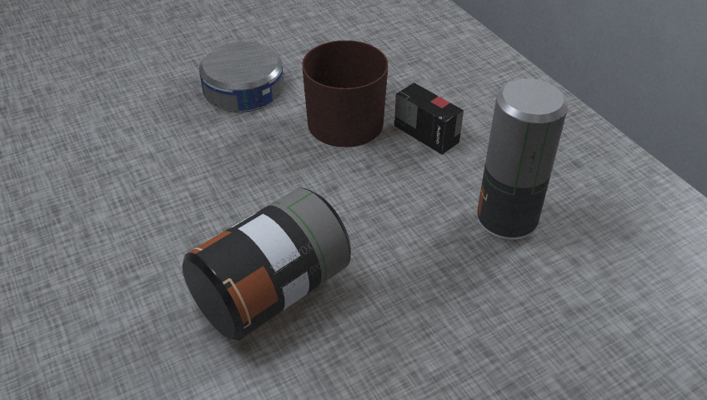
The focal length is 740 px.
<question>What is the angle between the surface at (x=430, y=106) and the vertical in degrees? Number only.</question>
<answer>89</answer>
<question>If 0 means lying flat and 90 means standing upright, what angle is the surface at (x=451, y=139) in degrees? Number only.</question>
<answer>90</answer>
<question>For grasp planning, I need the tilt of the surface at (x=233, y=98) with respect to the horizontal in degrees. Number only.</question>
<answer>90</answer>
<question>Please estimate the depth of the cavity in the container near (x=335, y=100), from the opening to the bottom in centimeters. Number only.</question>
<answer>7</answer>
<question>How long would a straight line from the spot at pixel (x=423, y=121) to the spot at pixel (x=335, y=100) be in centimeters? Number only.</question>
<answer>9</answer>
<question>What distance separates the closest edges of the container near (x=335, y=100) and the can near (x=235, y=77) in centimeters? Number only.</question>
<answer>4</answer>
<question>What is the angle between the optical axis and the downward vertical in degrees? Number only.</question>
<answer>46</answer>
